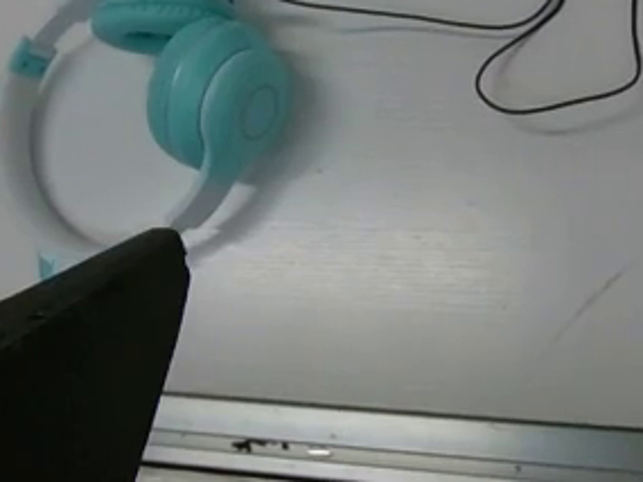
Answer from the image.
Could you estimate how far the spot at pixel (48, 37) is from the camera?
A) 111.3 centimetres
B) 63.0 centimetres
B
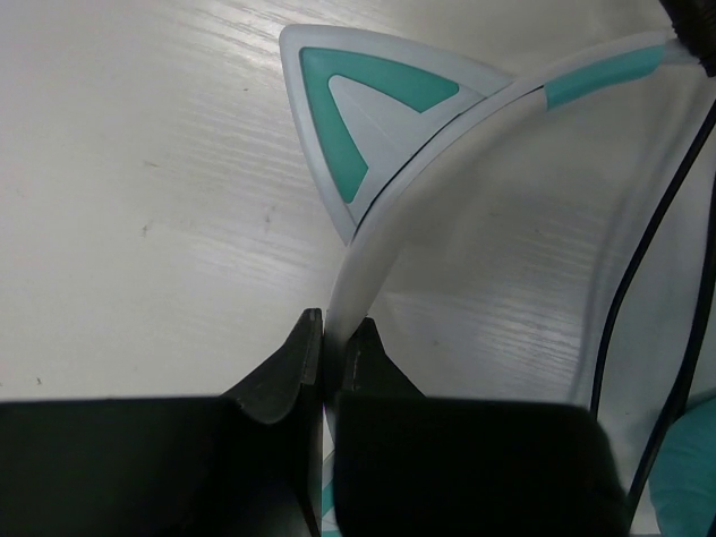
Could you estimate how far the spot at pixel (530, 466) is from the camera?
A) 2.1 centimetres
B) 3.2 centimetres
B
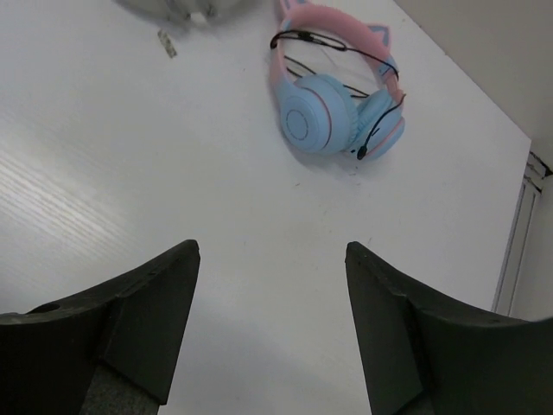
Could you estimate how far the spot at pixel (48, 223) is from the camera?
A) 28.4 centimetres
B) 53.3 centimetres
A
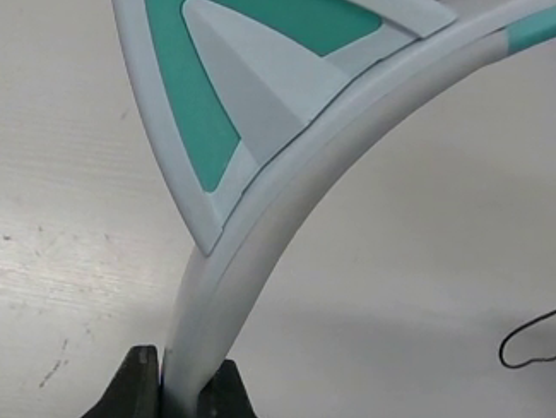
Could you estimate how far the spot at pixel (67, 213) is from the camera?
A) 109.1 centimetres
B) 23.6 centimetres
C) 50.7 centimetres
C
